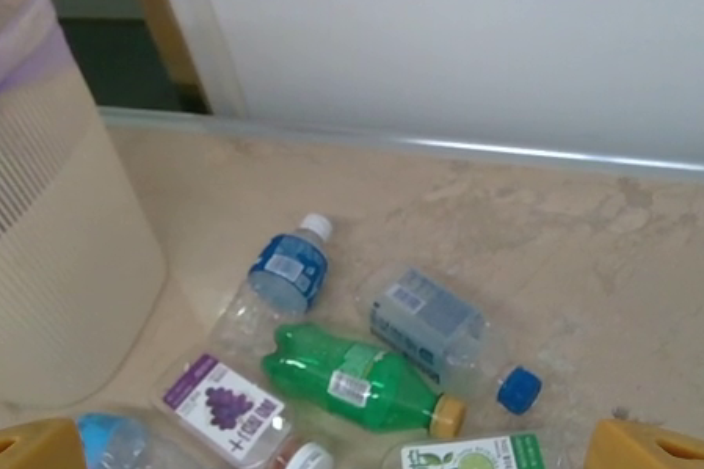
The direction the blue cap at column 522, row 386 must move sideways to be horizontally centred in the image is left.
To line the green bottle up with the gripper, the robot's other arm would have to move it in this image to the left.
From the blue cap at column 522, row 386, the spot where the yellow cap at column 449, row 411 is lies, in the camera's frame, 6 centimeters to the left, 2 centimeters down and 1 centimeter back.
